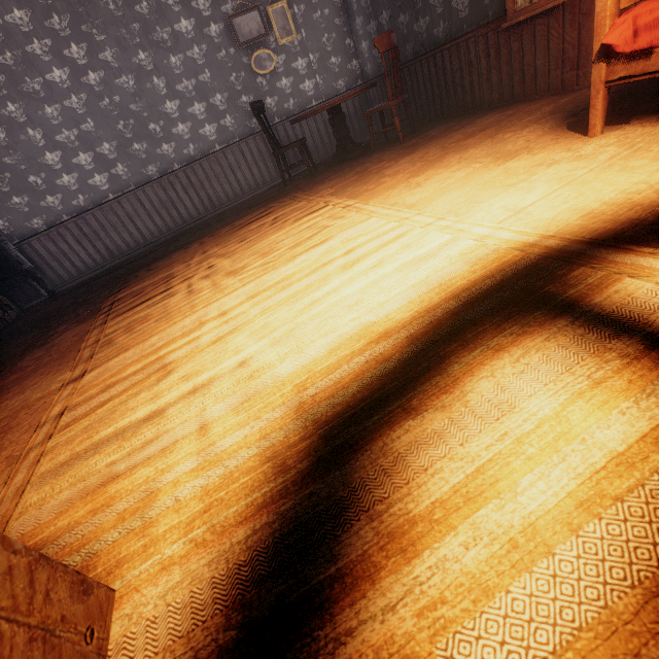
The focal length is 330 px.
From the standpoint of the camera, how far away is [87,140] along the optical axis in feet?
17.0

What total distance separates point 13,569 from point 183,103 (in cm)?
666

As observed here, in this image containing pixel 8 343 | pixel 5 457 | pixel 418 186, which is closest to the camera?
pixel 5 457

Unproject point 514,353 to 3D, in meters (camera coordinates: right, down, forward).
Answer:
(0.56, 0.07, 0.99)

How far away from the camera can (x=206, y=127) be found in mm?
5719

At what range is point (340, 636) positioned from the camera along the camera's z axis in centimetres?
62

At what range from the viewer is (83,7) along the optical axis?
4.63 meters

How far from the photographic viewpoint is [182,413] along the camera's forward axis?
4.46 feet

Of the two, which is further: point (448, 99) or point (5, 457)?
point (448, 99)

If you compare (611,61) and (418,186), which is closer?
(611,61)

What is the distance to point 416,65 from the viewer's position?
5.02 metres

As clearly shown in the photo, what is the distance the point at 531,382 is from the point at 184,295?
8.09 feet

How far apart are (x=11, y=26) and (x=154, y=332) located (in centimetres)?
562

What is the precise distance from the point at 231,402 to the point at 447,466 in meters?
0.84

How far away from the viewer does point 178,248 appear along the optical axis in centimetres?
455

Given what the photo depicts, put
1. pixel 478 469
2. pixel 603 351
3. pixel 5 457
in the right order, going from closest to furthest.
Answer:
pixel 478 469, pixel 603 351, pixel 5 457

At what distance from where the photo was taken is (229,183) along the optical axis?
6164mm

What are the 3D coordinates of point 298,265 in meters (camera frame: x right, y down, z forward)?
(-0.21, -0.43, 2.21)

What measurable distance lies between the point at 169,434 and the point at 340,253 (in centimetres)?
138

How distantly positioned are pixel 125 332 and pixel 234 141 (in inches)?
193

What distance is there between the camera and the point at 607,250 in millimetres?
1220

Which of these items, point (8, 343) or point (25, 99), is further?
point (25, 99)

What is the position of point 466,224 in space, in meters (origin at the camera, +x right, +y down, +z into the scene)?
(0.76, -0.57, 1.81)
